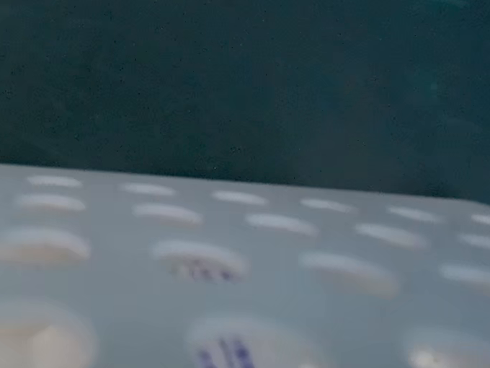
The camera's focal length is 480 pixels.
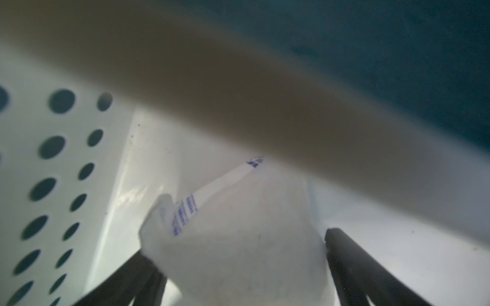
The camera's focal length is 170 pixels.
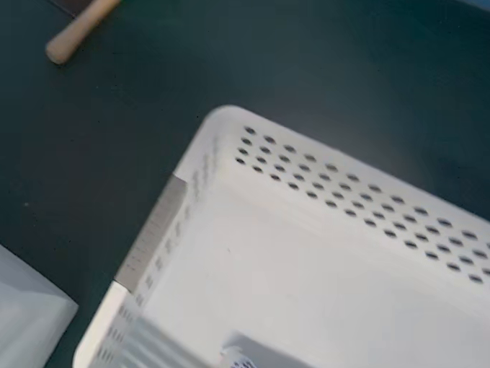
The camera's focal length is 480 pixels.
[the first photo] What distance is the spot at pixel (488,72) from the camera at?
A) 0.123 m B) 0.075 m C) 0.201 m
A

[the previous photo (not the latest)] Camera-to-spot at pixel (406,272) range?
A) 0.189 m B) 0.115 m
B

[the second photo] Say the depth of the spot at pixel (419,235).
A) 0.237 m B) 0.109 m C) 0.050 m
B

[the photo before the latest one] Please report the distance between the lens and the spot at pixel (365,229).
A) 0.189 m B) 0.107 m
B

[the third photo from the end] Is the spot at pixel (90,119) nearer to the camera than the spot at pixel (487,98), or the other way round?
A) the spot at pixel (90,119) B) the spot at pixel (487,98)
A

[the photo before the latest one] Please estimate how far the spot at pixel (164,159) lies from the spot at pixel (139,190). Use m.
0.022 m

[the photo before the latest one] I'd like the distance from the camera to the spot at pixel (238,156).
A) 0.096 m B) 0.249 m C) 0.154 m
A

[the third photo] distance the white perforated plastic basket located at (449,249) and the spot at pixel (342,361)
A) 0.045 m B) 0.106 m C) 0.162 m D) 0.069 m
B

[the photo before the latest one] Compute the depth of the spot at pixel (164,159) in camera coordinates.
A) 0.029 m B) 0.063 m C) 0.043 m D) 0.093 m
D

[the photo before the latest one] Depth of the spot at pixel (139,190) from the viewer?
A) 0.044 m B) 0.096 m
B

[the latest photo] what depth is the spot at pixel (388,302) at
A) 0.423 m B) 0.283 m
A

